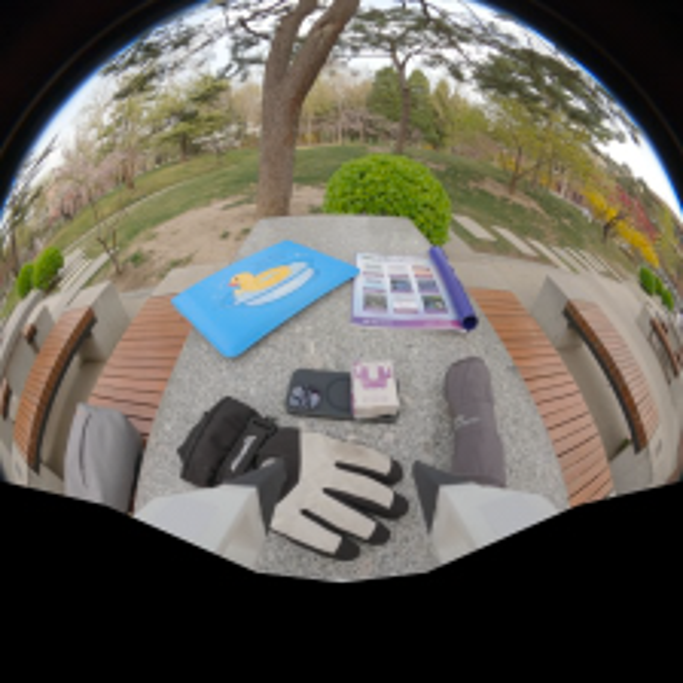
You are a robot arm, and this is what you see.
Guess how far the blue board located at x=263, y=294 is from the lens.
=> Roughly 482mm.
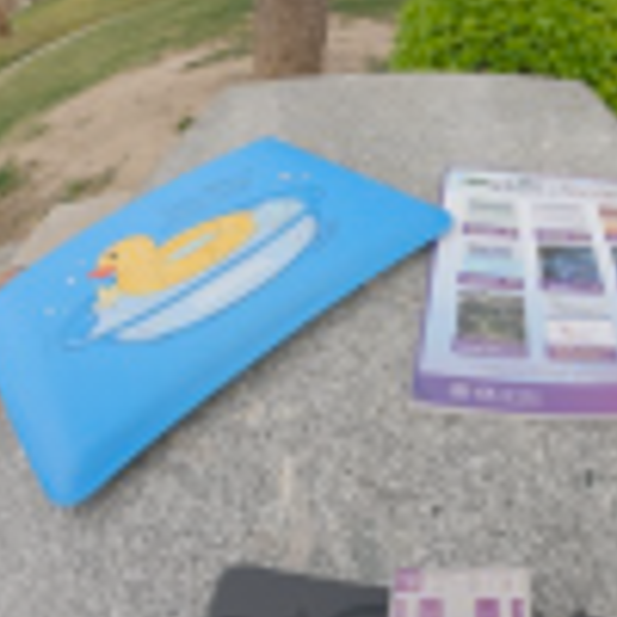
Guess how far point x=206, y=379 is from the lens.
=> Roughly 313mm.
